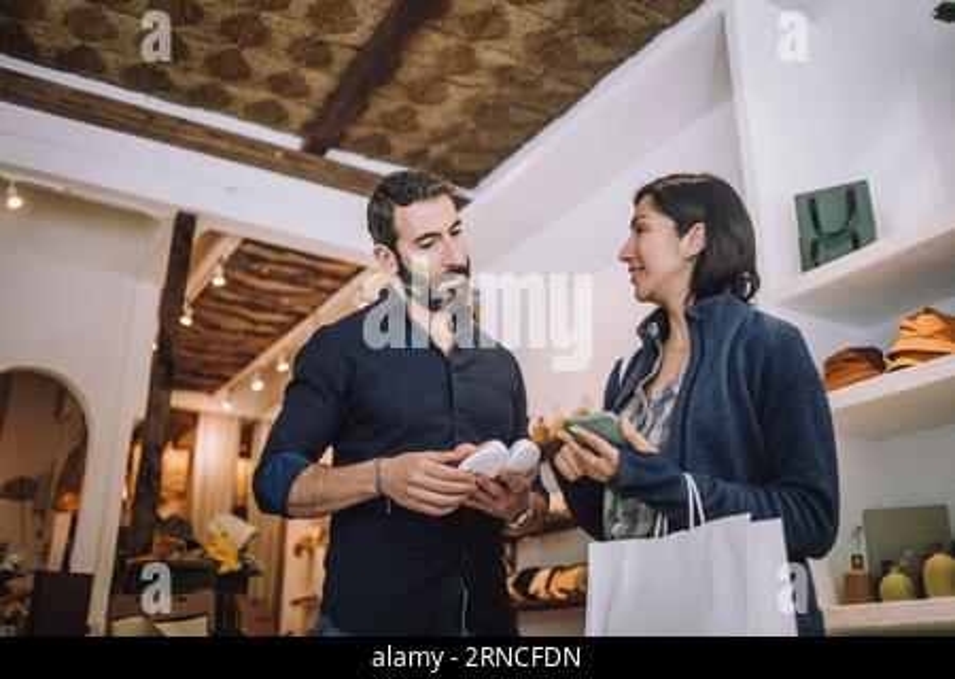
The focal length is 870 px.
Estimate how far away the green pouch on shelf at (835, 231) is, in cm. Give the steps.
Edge pixels: (797, 233), (874, 217)
Actual span ~ 24.4 cm
Span in the image = sqrt((874 - 797)**2 + (233 - 217)**2) = 79 px
Distance from the camera = focal length * actual span / span in the image = 870 * 24.4 / 79 = 268.7 cm
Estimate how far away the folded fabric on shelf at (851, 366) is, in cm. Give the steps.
Edge pixels: (822, 375), (884, 354)
Actual span ~ 18.5 cm
Span in the image = sqrt((884 - 822)**2 + (375 - 354)**2) = 65 px
Distance from the camera = focal length * actual span / span in the image = 870 * 18.5 / 65 = 247.6 cm
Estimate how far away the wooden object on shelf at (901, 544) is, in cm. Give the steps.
Edge pixels: (921, 504), (921, 595)
Actual span ~ 25.4 cm
Span in the image = 595 - 504 = 91 px
Distance from the camera = focal length * actual span / span in the image = 870 * 25.4 / 91 = 242.8 cm
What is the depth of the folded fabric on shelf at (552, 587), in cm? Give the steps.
Edge pixels: (509, 589), (586, 582)
Actual span ~ 35.7 cm
Span in the image = sqrt((586 - 509)**2 + (589 - 582)**2) = 77 px
Distance from the camera = focal length * actual span / span in the image = 870 * 35.7 / 77 = 403.4 cm
